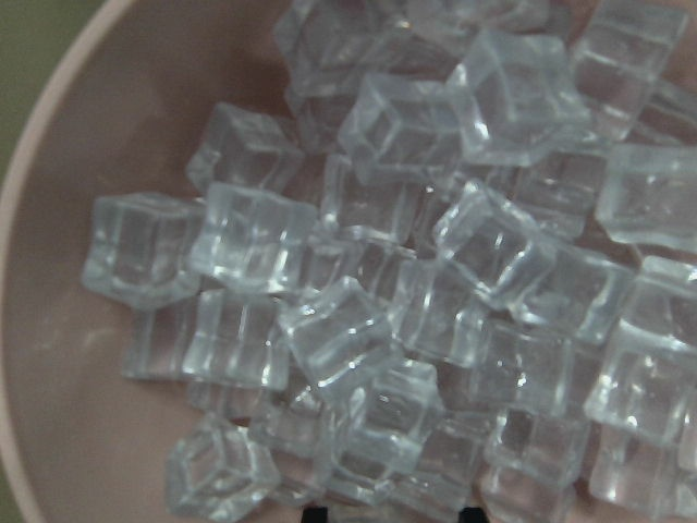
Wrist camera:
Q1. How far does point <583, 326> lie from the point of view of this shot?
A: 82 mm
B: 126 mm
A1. B

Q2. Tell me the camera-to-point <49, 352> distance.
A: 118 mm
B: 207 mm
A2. A

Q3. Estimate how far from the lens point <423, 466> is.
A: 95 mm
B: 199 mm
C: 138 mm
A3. C

